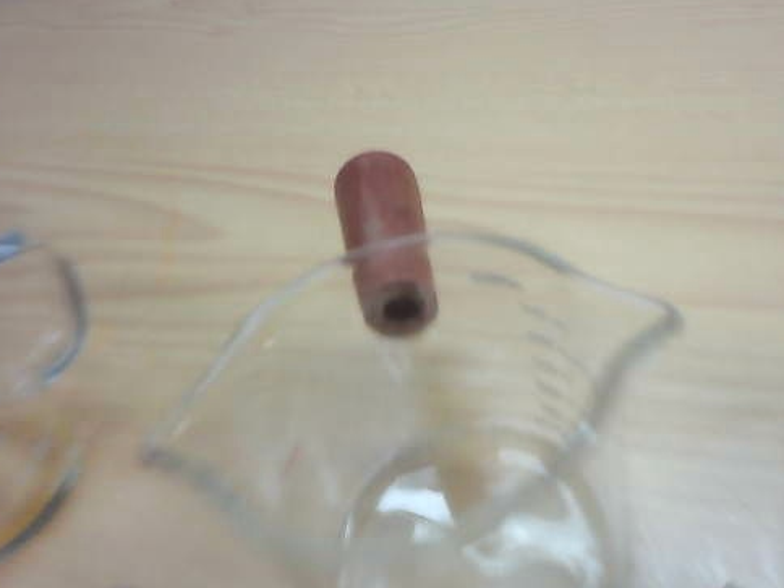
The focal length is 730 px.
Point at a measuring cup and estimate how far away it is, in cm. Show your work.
Pixel: (436, 467)
Endpoints: (323, 575), (606, 286)
Size in the image = sqrt((606 - 323)**2 + (575 - 286)**2) = 404 px
True size ~ 9.4 cm
Distance = focal length * true size / size in the image = 730 * 9.4 / 404 = 17.0 cm
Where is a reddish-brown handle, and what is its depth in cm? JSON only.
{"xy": [374, 185], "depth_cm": 15.1}
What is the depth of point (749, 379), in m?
0.159
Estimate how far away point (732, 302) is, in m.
0.175
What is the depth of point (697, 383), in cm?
16.0
